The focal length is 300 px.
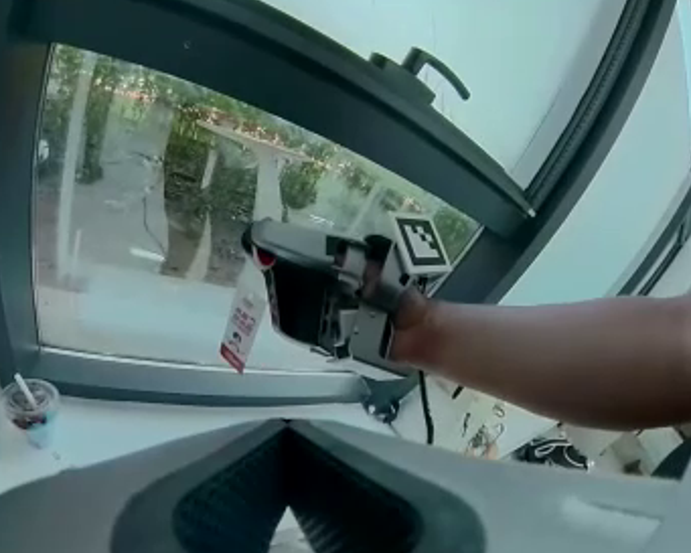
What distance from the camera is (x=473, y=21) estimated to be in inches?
14.89

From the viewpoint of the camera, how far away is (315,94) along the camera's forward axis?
1.065 feet

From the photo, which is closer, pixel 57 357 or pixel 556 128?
pixel 57 357

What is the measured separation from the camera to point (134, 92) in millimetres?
297

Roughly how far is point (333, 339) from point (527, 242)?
1.869 ft

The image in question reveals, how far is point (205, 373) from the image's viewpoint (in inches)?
24.85

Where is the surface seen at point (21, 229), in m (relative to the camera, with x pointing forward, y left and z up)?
(0.266, 0.432, 0.060)

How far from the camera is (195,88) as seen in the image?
1.092 feet

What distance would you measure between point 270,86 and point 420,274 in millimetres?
260

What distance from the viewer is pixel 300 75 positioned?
0.30 meters

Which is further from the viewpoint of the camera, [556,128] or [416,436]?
[416,436]

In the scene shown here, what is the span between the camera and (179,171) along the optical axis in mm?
394

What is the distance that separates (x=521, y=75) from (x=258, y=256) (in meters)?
0.57

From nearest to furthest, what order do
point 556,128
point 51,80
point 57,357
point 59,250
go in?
point 51,80, point 59,250, point 57,357, point 556,128

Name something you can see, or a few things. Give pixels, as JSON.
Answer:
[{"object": "squeegee", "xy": [244, 319]}]

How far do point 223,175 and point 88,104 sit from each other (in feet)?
0.73

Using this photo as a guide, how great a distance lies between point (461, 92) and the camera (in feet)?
1.43

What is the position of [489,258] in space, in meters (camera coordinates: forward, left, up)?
(0.709, -0.341, 0.041)
